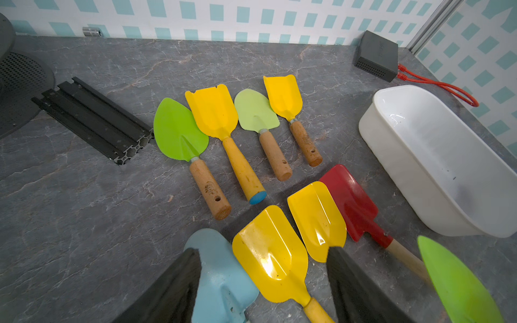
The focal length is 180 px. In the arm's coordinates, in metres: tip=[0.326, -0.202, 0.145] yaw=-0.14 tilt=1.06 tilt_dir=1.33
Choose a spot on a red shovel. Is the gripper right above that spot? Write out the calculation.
Red shovel: pixel (358, 209)
Going straight down, the gripper lands at: (241, 270)
Gap right in the picture ~ 0.168 m
Gap up in the picture ~ 0.074 m
Picture right, in the arm's axes = (cos(yaw), sin(yaw)) = (cos(-0.14), sin(-0.14)) = (0.990, -0.140)
Picture up, in the arm's axes = (-sin(yaw), cos(yaw)) = (0.140, 0.990)
Move = gap right * picture right + gap up * picture up = 0.168 * (0.990, -0.140) + 0.074 * (0.140, 0.990) = (0.177, 0.050) m
Goal = tip + move = (0.326, -0.202) + (0.177, 0.050) = (0.503, -0.152) m
Length of the move = sqrt(0.177**2 + 0.050**2) = 0.184 m
Lined up (within 0.02 m)? 0.184 >= 0.02, so no
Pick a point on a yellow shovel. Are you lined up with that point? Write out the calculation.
Yellow shovel: pixel (270, 252)
Going straight down, the gripper lands at: (241, 270)
Gap right in the picture ~ 0.034 m
Gap up in the picture ~ 0.017 m
Picture right, in the arm's axes = (cos(yaw), sin(yaw)) = (cos(-0.14), sin(-0.14)) = (0.990, -0.140)
Picture up, in the arm's axes = (-sin(yaw), cos(yaw)) = (0.140, 0.990)
Move = gap right * picture right + gap up * picture up = 0.034 * (0.990, -0.140) + 0.017 * (0.140, 0.990) = (0.036, 0.012) m
Goal = tip + move = (0.326, -0.202) + (0.036, 0.012) = (0.362, -0.190) m
Length of the move = sqrt(0.036**2 + 0.012**2) = 0.038 m
Lined up (within 0.02 m)? 0.038 >= 0.02, so no
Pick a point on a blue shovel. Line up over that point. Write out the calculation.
Blue shovel: pixel (227, 290)
Going straight down, the gripper lands at: (241, 270)
Gap right in the picture ~ -0.014 m
Gap up in the picture ~ -0.017 m
Picture right, in the arm's axes = (cos(yaw), sin(yaw)) = (cos(-0.14), sin(-0.14)) = (0.990, -0.140)
Picture up, in the arm's axes = (-sin(yaw), cos(yaw)) = (0.140, 0.990)
Move = gap right * picture right + gap up * picture up = -0.014 * (0.990, -0.140) + (-0.017) * (0.140, 0.990) = (-0.016, -0.015) m
Goal = tip + move = (0.326, -0.202) + (-0.016, -0.015) = (0.310, -0.217) m
Length of the move = sqrt((-0.016)**2 + (-0.015)**2) = 0.022 m
Lined up before moving (within 0.02 m)? 0.022 >= 0.02, so no
